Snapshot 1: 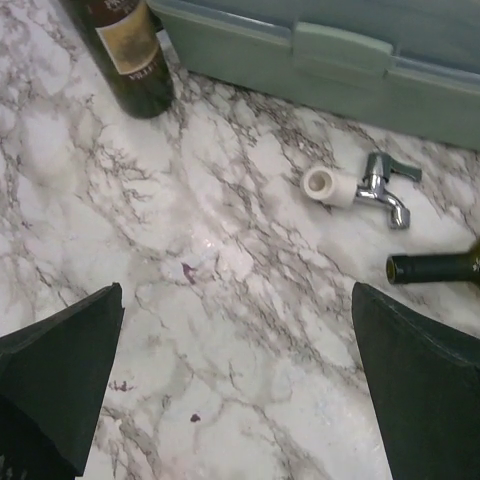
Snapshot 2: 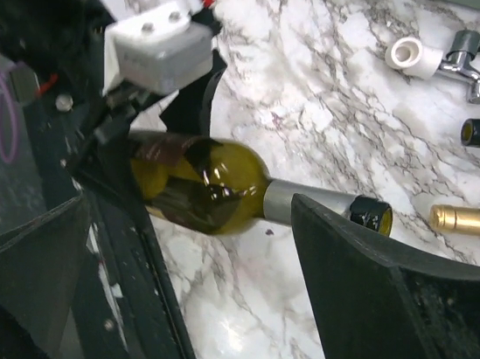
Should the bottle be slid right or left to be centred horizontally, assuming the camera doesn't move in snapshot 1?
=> right
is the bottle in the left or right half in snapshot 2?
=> right
